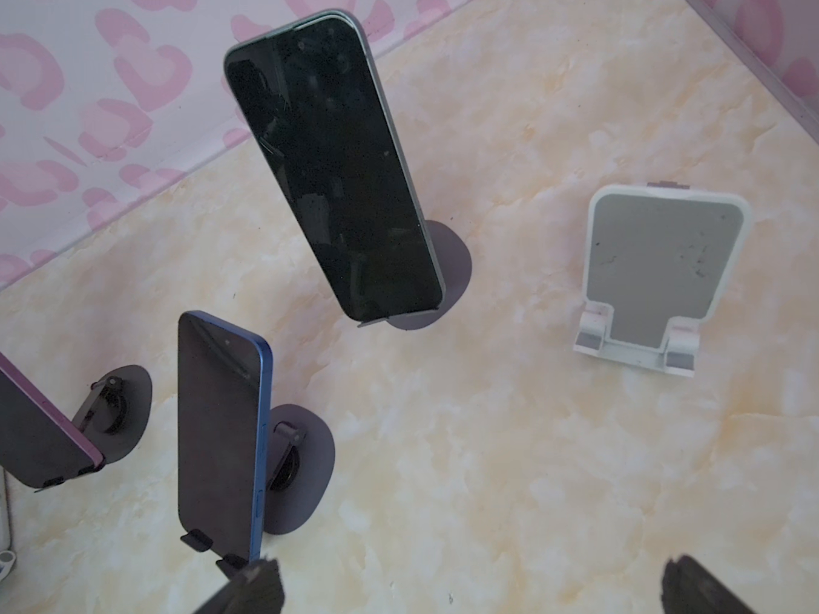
**Question:** which way does the blue-edged phone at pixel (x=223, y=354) need to move to get to the purple-lipped phone stand at pixel (x=453, y=253)? left or right?
**Answer:** right

**Question:** Which way does the blue-edged phone have to go in the picture to reach the purple-lipped phone stand at pixel (x=453, y=253)? Up or down?
**Answer:** up

